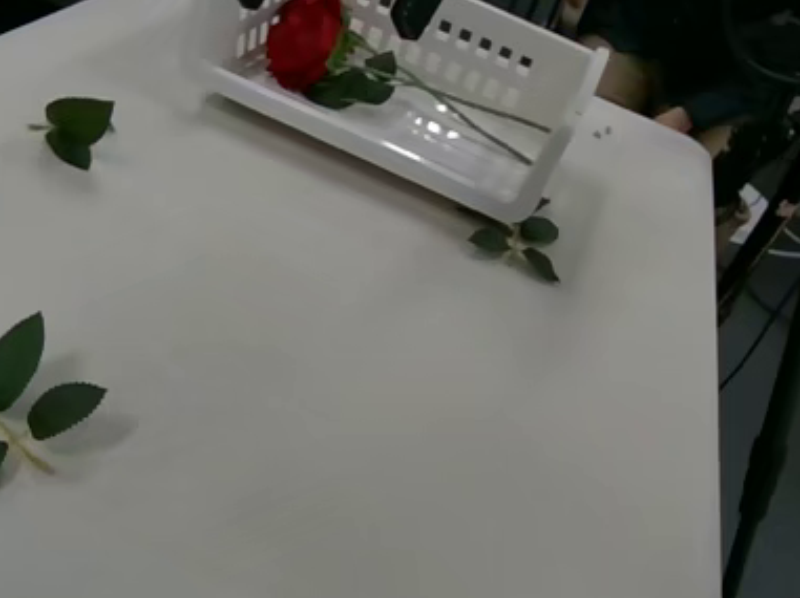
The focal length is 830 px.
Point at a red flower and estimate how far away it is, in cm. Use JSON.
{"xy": [299, 49], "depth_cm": 81.1}
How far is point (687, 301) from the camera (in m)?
0.79
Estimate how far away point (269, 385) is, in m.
0.55
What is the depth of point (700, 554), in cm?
54.9
